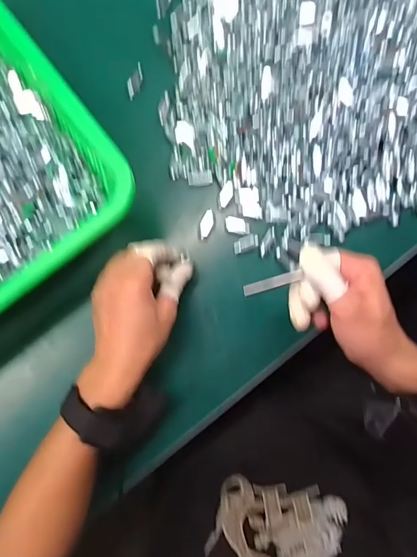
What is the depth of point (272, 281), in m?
0.32
